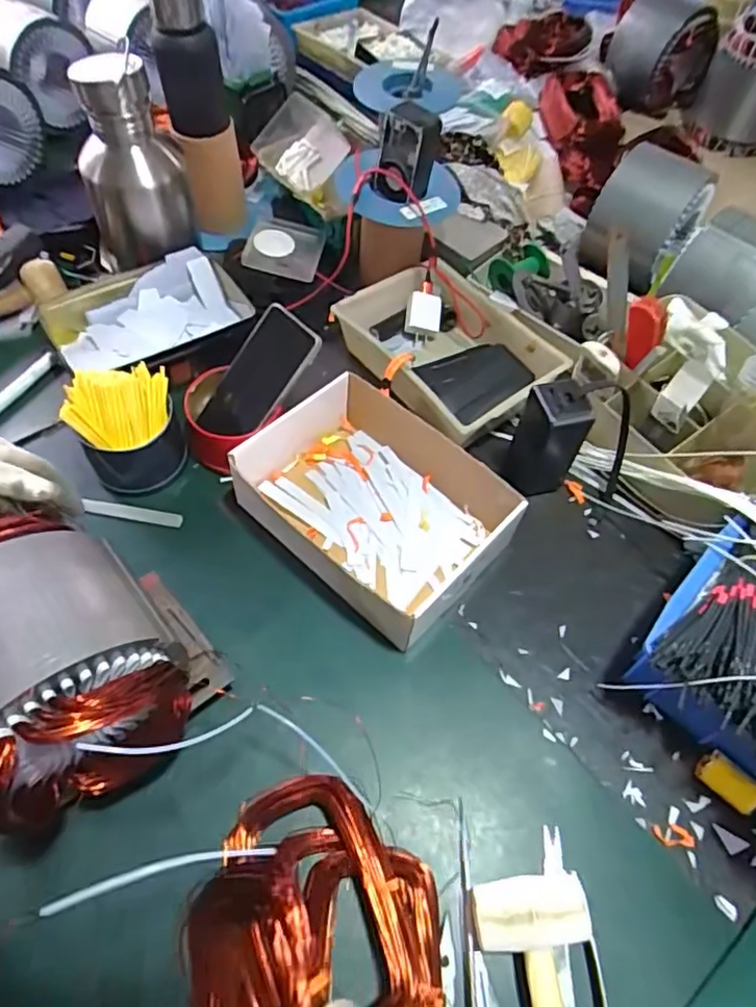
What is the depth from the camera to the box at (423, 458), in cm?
62.3
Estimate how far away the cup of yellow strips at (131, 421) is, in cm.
63.4
